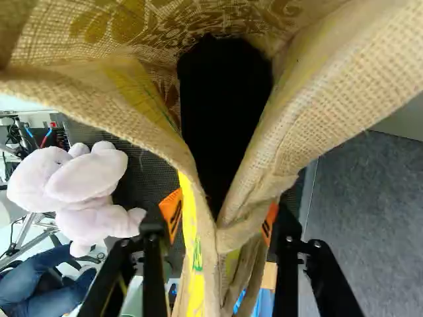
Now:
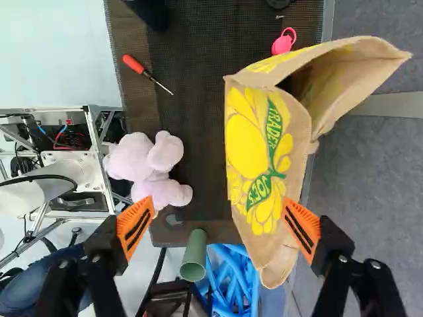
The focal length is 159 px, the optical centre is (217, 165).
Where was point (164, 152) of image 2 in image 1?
[75, 177]
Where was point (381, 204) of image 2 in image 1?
out of view
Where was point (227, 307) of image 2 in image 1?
out of view
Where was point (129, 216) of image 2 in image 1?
moved
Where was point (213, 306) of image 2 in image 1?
out of view
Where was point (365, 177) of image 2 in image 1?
[388, 262]
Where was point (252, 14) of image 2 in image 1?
out of view
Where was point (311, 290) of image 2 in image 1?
out of view
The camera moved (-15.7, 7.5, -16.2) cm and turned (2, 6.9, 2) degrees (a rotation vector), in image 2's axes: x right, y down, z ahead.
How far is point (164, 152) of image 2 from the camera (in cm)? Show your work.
Same point in image 1: (75, 177)
Lens distortion: small
Without the rotation = (75, 177) rotated by (-2, -6.9, -2) degrees = (36, 191)
Parallax in x = 36 − 164 = -128 px
Pixels from centre = 36 − 217 = -181 px
Depth = (focal length × move right − pixels from centre × move ahead) / parallax = (159 × (-15.7) − (-181) × (-16.2)) / (-128) = (-2496.3 − 2932.2) / (-128) = -5428.5 / (-128) = 42.4 cm
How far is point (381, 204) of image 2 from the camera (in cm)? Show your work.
Same point in image 1: out of view, so can't triangulate
Estimated depth ≈ 30.3 cm
